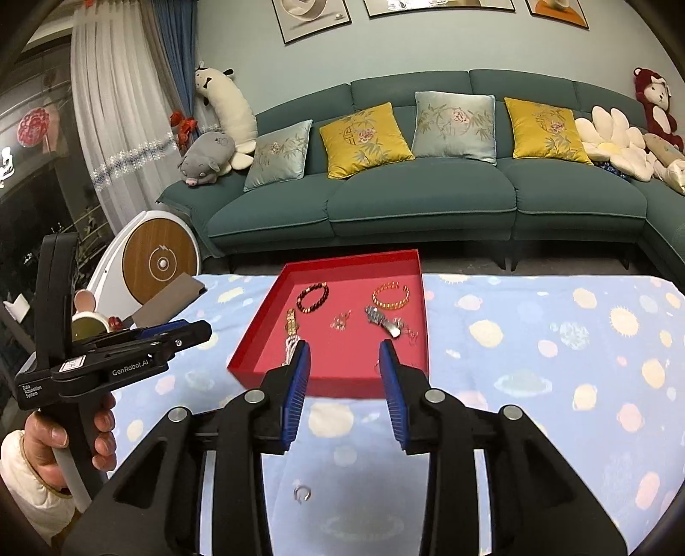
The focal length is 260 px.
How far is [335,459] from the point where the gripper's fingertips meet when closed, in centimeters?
17.4

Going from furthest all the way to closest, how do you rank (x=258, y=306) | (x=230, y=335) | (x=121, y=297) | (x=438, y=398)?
(x=121, y=297)
(x=258, y=306)
(x=230, y=335)
(x=438, y=398)

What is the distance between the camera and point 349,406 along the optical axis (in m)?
0.269

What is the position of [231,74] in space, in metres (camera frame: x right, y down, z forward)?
(-0.836, -1.529, 1.416)

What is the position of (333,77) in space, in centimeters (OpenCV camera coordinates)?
(-5.9, -125.8, 131.1)

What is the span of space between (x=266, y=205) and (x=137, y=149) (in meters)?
1.028

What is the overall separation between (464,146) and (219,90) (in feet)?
5.539

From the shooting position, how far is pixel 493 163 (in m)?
0.949

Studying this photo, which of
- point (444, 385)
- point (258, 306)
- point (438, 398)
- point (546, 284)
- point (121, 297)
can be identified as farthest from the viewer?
point (121, 297)

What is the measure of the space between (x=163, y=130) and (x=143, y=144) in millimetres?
182

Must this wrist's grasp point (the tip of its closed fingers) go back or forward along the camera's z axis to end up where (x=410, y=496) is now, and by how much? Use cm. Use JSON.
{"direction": "forward", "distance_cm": 4.2}

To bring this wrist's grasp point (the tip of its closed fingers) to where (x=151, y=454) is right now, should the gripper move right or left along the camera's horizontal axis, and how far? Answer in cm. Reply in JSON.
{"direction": "left", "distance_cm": 5.5}

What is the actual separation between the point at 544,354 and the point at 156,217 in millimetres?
1411

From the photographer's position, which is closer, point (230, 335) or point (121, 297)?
point (230, 335)

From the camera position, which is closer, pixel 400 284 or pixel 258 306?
pixel 400 284

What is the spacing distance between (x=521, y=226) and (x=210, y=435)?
39.24 inches

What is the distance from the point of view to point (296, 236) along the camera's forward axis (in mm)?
1071

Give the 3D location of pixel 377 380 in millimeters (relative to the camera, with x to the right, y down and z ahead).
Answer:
(34, 100, 242)

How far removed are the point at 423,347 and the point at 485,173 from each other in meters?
0.820

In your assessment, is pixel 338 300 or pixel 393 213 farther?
pixel 393 213

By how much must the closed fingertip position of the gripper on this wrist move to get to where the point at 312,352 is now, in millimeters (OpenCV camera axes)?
(-43, 67, 224)

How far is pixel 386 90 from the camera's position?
119.2 centimetres

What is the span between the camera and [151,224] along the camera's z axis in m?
0.976

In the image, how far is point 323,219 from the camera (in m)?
0.997

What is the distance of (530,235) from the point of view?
2.557ft

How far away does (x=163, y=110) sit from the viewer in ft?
3.806

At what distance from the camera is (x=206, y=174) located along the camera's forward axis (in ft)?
3.902
